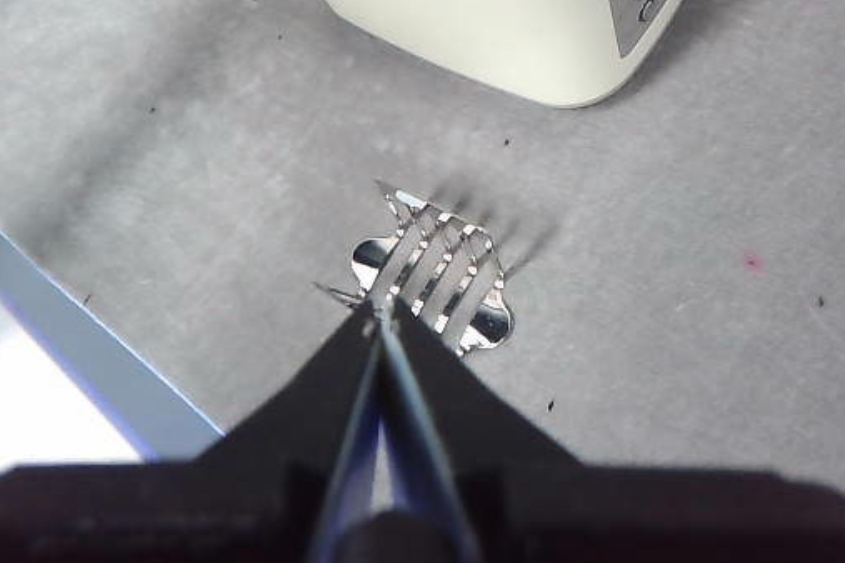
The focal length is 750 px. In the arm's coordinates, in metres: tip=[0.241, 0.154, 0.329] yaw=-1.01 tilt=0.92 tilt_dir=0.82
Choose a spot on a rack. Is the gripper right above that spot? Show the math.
Rack: pixel (435, 269)
Spot straight below the gripper: (575, 514)
Gap right in the picture: about -0.066 m
Gap up in the picture: about 0.139 m
Picture right, in the arm's axes = (cos(yaw), sin(yaw)) = (cos(-1.01), sin(-1.01)) = (0.532, -0.847)
Picture up, in the arm's axes = (-sin(yaw), cos(yaw)) = (0.847, 0.532)
Move = gap right * picture right + gap up * picture up = -0.066 * (0.532, -0.847) + 0.139 * (0.847, 0.532) = (0.083, 0.130) m
Goal = tip + move = (0.241, 0.154) + (0.083, 0.130) = (0.324, 0.284) m
Distance to move = sqrt(0.083^2 + 0.130^2) = 0.154 m
Lined up (within 0.02 m)? 0.154 >= 0.02, so no
